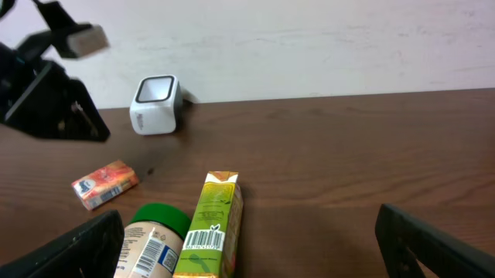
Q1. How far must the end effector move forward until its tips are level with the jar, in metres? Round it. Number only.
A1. 0.10

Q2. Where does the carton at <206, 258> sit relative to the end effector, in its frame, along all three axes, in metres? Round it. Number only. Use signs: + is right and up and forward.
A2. -0.03, -0.10, +0.07

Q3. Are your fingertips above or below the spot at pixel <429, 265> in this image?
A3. above

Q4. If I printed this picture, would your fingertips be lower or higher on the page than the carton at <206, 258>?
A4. higher

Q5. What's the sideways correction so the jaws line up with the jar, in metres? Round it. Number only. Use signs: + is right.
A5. -0.08

